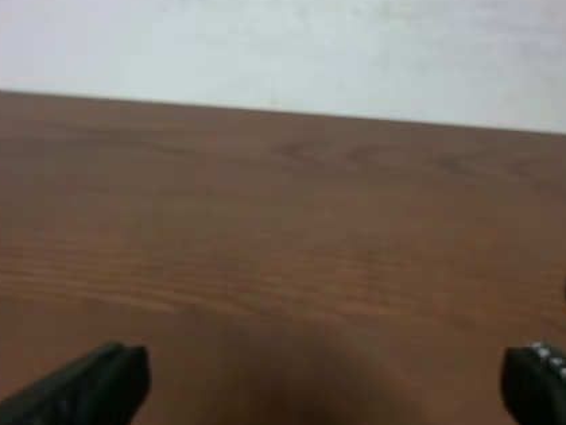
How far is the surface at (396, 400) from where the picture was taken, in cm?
30.0 centimeters

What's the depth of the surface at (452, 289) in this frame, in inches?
14.8 inches

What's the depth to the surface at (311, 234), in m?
0.430 meters

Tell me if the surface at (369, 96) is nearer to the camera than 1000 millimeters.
yes

